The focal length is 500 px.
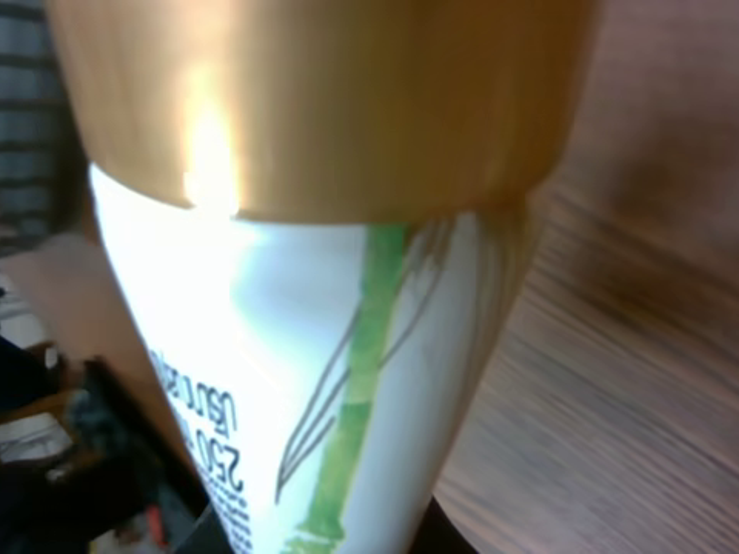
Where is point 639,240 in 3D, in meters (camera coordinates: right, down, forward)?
(0.104, -0.014, 0.203)

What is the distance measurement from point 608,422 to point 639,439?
0.041ft

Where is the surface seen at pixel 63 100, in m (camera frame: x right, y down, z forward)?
(-0.278, -0.161, 0.427)

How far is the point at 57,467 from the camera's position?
0.402m

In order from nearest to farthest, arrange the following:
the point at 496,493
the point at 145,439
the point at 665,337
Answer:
the point at 665,337 → the point at 496,493 → the point at 145,439

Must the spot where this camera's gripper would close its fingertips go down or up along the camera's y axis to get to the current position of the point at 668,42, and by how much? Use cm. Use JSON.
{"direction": "up", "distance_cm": 11.8}

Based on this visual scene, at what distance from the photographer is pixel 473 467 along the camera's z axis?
266 mm

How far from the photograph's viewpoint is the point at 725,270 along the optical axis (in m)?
0.189

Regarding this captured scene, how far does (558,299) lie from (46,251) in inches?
22.31

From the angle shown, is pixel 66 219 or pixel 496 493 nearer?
pixel 496 493

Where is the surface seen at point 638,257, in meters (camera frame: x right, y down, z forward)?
(0.104, -0.008, 0.204)

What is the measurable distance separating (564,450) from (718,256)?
105mm

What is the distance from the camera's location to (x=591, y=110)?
20.3cm

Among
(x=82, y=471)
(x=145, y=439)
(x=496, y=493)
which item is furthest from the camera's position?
(x=145, y=439)

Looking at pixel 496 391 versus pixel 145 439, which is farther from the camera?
pixel 145 439

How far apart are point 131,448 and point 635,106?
1.517 feet

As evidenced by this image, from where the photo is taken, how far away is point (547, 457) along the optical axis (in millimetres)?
241

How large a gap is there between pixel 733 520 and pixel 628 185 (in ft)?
0.440

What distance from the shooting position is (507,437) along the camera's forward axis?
0.824 ft

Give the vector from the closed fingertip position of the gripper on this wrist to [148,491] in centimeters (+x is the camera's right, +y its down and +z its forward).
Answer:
(-19.7, 16.6, 35.2)

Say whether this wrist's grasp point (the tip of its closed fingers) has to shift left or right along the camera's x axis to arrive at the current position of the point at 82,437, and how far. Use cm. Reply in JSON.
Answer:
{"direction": "left", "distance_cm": 26.8}

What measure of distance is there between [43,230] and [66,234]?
2.8 cm

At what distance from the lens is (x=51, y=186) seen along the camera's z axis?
0.467 m

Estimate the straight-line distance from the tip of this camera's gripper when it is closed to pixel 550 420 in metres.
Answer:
0.172

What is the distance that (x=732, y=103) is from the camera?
0.587ft

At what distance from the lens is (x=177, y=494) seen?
42.0cm

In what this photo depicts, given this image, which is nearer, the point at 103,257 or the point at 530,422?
the point at 530,422
